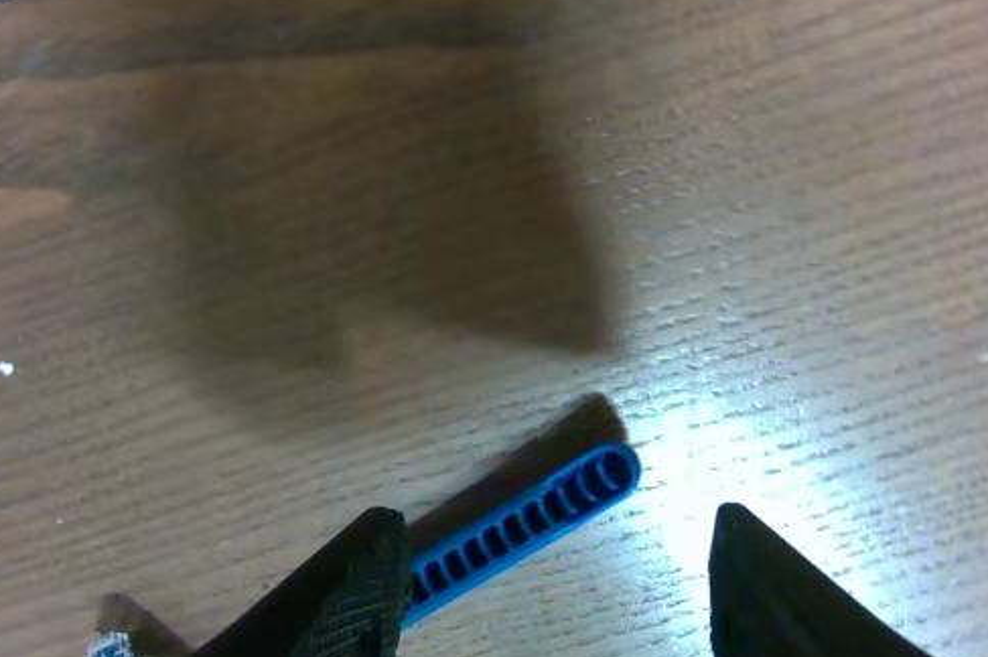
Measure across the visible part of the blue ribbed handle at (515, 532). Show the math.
Real size ≈ 1.1 cm
Edge pixels: (499, 507), (528, 554)
Apparent size = √((528 - 499)² + (554 - 507)²) = 55 px
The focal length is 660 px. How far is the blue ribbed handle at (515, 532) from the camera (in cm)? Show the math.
Depth = focal length × real size / apparent size = 660 × 1.1 / 55 = 13.2 cm
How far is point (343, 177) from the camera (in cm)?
11.3
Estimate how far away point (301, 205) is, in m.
0.114
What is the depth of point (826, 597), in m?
0.066
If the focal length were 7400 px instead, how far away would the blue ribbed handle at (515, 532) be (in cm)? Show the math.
Depth = focal length × real size / apparent size = 7400 × 1.1 / 55 = 148.0 cm
